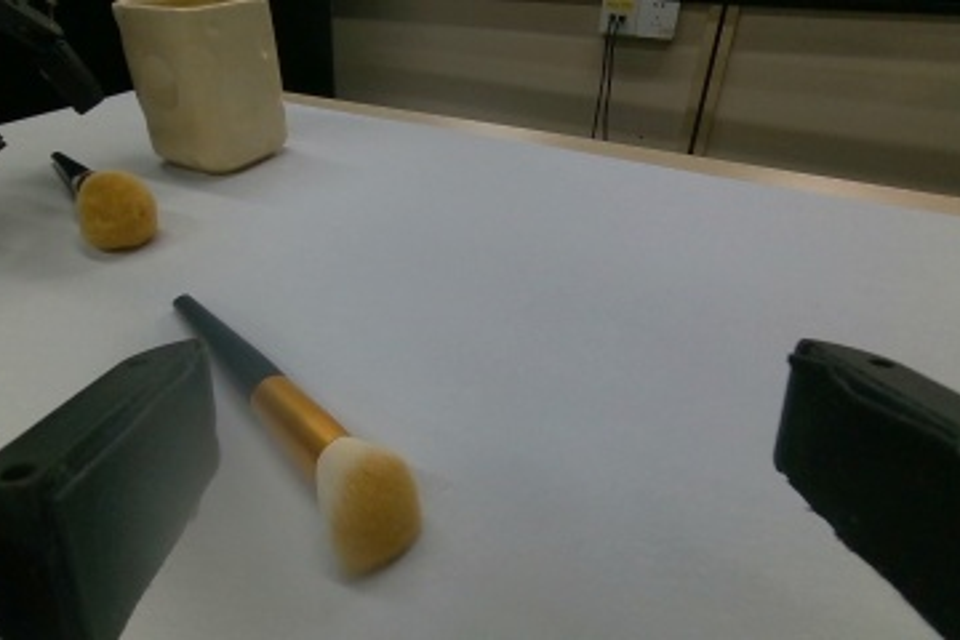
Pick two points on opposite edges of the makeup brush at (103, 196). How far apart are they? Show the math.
True size ≈ 3.4 cm
Endpoints: (77, 207), (139, 182)
Size in pixels = √((139 − 77)² + (207 − 182)²) = 67 px
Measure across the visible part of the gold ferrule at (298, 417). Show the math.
True size ≈ 1.7 cm
Endpoints: (278, 438), (314, 403)
Size in pixels = √((314 − 278)² + (438 − 403)²) = 50 px
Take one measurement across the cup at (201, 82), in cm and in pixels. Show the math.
True size ≈ 9.6 cm
Endpoints: (137, 91), (277, 72)
Size in pixels = √((277 − 137)² + (91 − 72)²) = 141 px
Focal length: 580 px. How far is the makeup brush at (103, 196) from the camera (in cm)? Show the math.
Depth = focal length × true size ÷ size in pixels = 580 × 3.4 ÷ 67 = 29.4 cm
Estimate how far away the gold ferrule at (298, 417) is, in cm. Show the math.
Depth = focal length × true size ÷ size in pixels = 580 × 1.7 ÷ 50 = 19.7 cm
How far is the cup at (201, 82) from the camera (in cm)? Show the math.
Depth = focal length × true size ÷ size in pixels = 580 × 9.6 ÷ 141 = 39.5 cm
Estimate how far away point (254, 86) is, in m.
0.40
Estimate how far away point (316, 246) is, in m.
0.32
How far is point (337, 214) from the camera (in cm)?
35.7
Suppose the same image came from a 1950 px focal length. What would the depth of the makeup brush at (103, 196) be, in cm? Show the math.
Depth = focal length × true size ÷ size in pixels = 1950 × 3.4 ÷ 67 = 99.0 cm
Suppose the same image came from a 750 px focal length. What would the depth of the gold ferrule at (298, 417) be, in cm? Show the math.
Depth = focal length × true size ÷ size in pixels = 750 × 1.7 ÷ 50 = 25.5 cm
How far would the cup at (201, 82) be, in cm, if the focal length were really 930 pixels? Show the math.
Depth = focal length × true size ÷ size in pixels = 930 × 9.6 ÷ 141 = 63.3 cm
